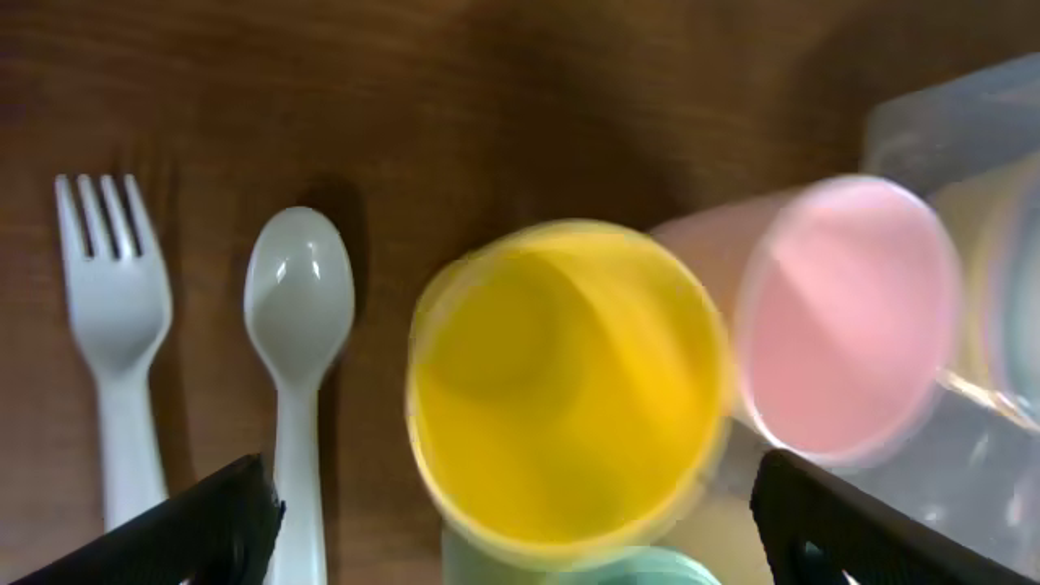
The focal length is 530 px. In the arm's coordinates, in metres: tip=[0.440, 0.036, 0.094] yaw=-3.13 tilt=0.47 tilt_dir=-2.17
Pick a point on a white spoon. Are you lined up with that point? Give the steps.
White spoon: pixel (296, 327)
Going straight down, the gripper lands at: (443, 371)
Error right in the picture ≈ -0.048 m
Error up in the picture ≈ 0.017 m
Picture right, in the arm's axes = (cos(yaw), sin(yaw)) = (cos(-3.13), sin(-3.13)) = (-1.000, -0.012)
Picture up, in the arm's axes = (-sin(yaw), cos(yaw)) = (0.012, -1.000)
Move = error right · picture right + error up · picture up = -0.048 · (-1.000, -0.012) + 0.017 · (0.012, -1.000) = (0.048, -0.016) m
New position = tip + move = (0.440, 0.036) + (0.048, -0.016) = (0.488, 0.020) m
Distance to move = √(0.048² + (-0.016)²) = 0.051 m
Lined up (within 0.02 m)? 0.051 ≥ 0.02, so no
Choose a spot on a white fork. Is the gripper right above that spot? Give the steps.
White fork: pixel (112, 327)
Going straight down, the gripper lands at: (443, 371)
Error right in the picture ≈ -0.099 m
Error up in the picture ≈ 0.017 m
Picture right, in the arm's axes = (cos(yaw), sin(yaw)) = (cos(-3.13), sin(-3.13)) = (-1.000, -0.012)
Picture up, in the arm's axes = (-sin(yaw), cos(yaw)) = (0.012, -1.000)
Move = error right · picture right + error up · picture up = -0.099 · (-1.000, -0.012) + 0.017 · (0.012, -1.000) = (0.099, -0.016) m
New position = tip + move = (0.440, 0.036) + (0.099, -0.016) = (0.539, 0.020) m
Distance to move = √(0.099² + (-0.016)²) = 0.100 m
Lined up (within 0.02 m)? 0.100 ≥ 0.02, so no
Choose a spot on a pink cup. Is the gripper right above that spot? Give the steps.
Pink cup: pixel (845, 317)
Going straight down, the gripper lands at: (443, 371)
Error right in the picture ≈ 0.117 m
Error up in the picture ≈ 0.022 m
Picture right, in the arm's axes = (cos(yaw), sin(yaw)) = (cos(-3.13), sin(-3.13)) = (-1.000, -0.012)
Picture up, in the arm's axes = (-sin(yaw), cos(yaw)) = (0.012, -1.000)
Move = error right · picture right + error up · picture up = 0.117 · (-1.000, -0.012) + 0.022 · (0.012, -1.000) = (-0.117, -0.023) m
New position = tip + move = (0.440, 0.036) + (-0.117, -0.023) = (0.323, 0.013) m
Distance to move = √((-0.117)² + (-0.023)²) = 0.119 m
Lined up (within 0.02 m)? 0.119 ≥ 0.02, so no
